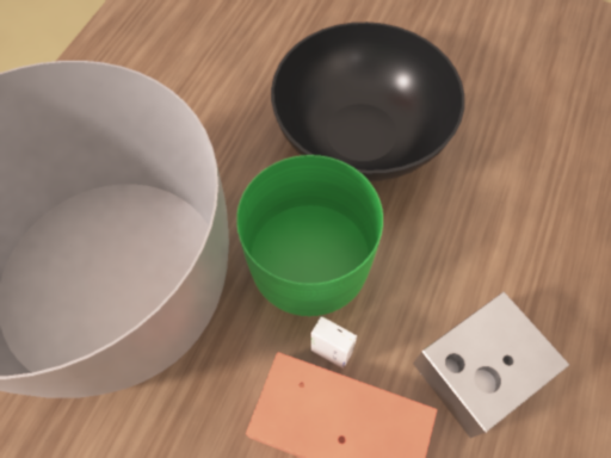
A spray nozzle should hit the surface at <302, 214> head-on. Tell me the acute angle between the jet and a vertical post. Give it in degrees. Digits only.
0

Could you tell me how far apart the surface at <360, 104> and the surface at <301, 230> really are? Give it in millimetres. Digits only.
165

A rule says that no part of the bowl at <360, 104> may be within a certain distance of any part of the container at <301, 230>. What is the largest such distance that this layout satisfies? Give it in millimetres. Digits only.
4

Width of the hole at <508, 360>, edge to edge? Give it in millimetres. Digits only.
8

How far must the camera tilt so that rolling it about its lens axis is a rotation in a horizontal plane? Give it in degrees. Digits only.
27

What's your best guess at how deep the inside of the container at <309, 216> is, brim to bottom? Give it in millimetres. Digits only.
80

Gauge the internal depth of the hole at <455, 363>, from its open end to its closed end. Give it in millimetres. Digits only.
19

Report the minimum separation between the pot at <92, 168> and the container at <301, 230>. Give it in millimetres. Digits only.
7

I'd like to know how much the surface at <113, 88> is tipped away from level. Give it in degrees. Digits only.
89

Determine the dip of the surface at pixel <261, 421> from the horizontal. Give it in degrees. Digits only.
0

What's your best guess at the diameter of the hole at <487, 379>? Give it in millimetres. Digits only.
21

